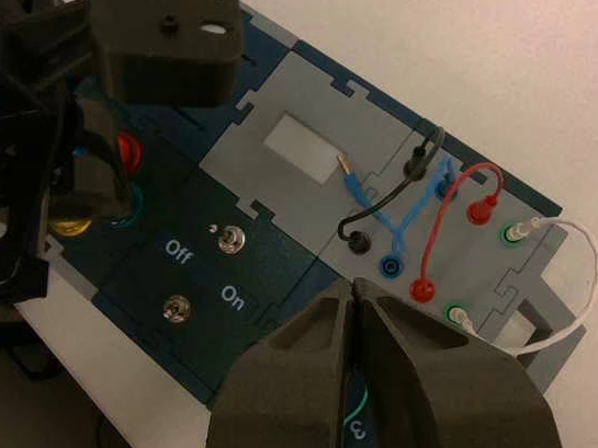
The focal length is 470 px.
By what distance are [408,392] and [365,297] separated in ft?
0.141

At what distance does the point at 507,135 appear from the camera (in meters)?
0.358

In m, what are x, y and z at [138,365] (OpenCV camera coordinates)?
(-0.123, 0.110, 0.372)

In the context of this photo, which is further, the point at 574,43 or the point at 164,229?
the point at 574,43

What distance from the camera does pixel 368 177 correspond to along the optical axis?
0.286 metres

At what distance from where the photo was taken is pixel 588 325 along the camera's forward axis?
32.6 cm

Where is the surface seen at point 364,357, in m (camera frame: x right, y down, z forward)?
(0.018, 0.035, 0.123)

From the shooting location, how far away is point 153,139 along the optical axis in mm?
314

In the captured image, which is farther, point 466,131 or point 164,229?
point 466,131

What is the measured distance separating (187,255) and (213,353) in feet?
0.203

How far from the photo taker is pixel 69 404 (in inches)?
23.65

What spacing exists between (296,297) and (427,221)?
3.55 inches

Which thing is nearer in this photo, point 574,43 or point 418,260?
point 418,260

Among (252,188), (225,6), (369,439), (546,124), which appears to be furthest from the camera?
(546,124)

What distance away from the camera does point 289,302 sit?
11.03 inches

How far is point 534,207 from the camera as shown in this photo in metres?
0.265

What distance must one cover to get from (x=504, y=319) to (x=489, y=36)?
9.57 inches

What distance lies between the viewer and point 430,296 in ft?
0.872

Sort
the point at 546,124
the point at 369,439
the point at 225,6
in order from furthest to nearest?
the point at 546,124, the point at 369,439, the point at 225,6

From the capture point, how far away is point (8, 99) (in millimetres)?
162

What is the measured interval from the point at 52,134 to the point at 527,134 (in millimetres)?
326

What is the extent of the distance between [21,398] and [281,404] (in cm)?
61.2

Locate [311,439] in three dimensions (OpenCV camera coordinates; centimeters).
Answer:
(0.2, 3.2, 7.0)
